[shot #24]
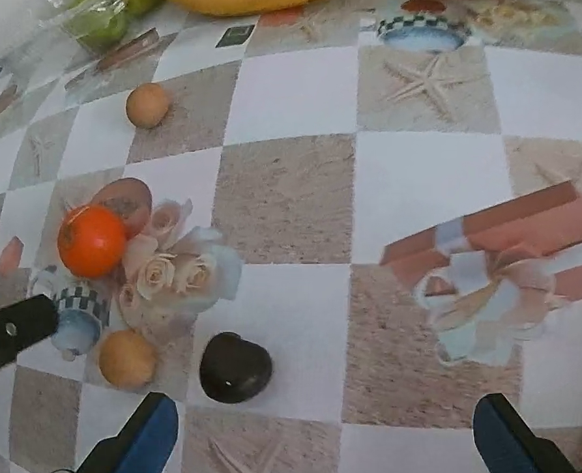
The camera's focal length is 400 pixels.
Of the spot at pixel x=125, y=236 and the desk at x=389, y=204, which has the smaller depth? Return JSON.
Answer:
{"result": "desk at x=389, y=204"}
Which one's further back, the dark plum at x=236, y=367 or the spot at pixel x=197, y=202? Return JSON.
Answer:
{"result": "spot at pixel x=197, y=202"}
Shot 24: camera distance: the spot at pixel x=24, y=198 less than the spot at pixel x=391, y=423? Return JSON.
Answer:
{"result": false}
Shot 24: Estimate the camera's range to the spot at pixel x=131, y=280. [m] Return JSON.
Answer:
{"result_m": 0.188}
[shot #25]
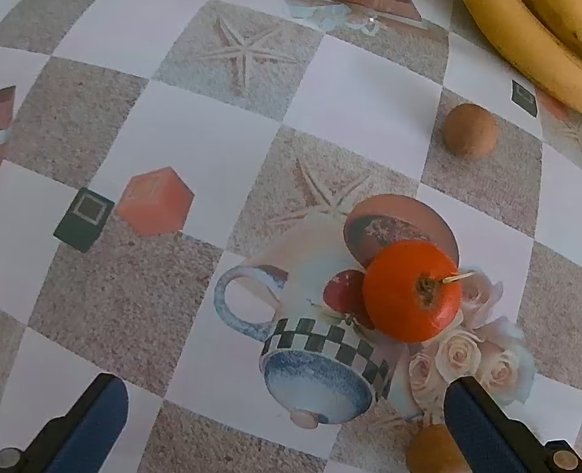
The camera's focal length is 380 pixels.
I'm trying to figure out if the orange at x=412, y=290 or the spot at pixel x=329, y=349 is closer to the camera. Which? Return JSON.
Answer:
{"result": "orange at x=412, y=290"}
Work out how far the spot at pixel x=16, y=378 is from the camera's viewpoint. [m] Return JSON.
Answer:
{"result_m": 0.120}
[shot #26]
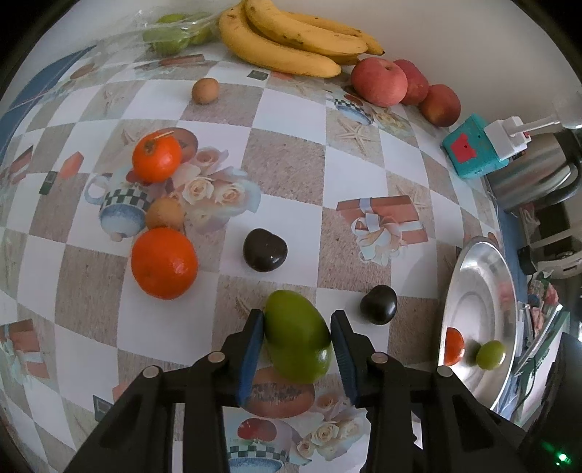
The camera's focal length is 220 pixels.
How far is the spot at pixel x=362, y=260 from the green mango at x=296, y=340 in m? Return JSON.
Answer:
{"result_m": 0.089}
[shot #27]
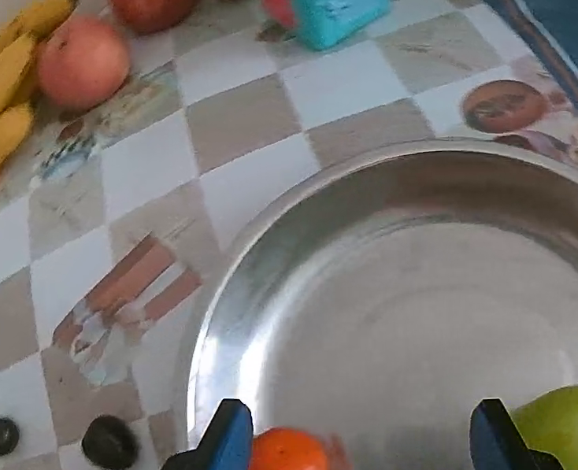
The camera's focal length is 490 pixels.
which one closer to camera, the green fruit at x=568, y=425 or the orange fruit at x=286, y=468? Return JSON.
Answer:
{"result": "green fruit"}
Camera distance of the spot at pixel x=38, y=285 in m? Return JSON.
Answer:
{"result_m": 0.288}
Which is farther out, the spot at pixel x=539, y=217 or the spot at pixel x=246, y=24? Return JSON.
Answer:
{"result": "spot at pixel x=246, y=24"}
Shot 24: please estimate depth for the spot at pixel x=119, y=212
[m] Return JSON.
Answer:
{"result_m": 0.207}
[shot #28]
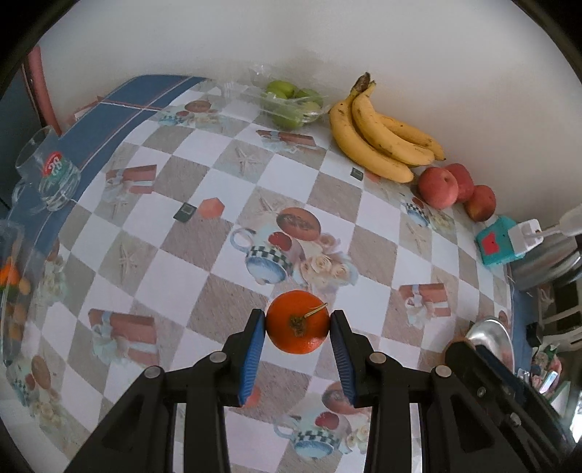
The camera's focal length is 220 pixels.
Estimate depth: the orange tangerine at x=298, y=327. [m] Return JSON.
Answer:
{"result_m": 0.109}
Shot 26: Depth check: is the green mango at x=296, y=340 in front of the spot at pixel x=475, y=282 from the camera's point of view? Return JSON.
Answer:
{"result": true}
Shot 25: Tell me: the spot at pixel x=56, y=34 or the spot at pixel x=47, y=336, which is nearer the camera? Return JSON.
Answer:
{"result": "spot at pixel x=47, y=336"}
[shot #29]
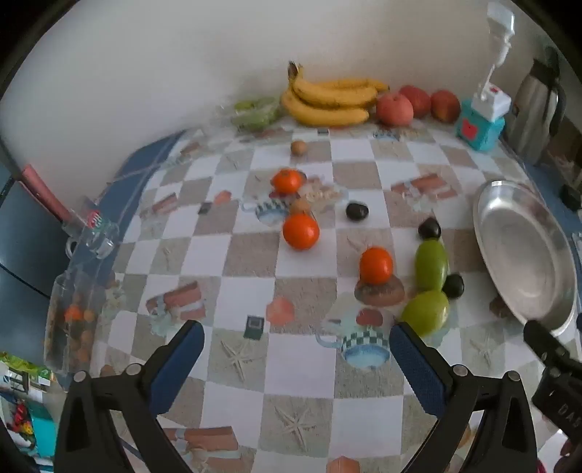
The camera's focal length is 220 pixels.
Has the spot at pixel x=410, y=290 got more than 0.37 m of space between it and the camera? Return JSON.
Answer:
{"result": false}
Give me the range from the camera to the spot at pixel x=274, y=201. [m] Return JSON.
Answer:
{"result_m": 0.300}
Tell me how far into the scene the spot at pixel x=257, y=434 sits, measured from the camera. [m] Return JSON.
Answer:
{"result_m": 0.165}
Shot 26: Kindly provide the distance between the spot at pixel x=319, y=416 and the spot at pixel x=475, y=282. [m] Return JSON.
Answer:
{"result_m": 0.242}
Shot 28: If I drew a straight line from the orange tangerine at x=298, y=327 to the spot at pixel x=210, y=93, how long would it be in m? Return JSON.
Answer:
{"result_m": 0.451}
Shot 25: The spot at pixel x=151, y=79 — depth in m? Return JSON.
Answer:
{"result_m": 0.163}
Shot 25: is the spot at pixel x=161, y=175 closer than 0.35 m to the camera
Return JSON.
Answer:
{"result": true}
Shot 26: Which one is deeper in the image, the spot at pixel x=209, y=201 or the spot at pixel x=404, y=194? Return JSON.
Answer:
{"result": "spot at pixel x=404, y=194"}
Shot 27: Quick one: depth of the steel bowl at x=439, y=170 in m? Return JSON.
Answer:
{"result_m": 0.221}
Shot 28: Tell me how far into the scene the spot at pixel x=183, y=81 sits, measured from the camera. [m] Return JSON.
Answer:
{"result_m": 0.341}
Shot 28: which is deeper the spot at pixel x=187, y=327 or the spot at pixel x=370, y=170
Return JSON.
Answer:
{"result": "spot at pixel x=370, y=170"}
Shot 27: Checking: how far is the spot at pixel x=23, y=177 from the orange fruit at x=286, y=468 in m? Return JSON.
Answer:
{"result_m": 0.298}
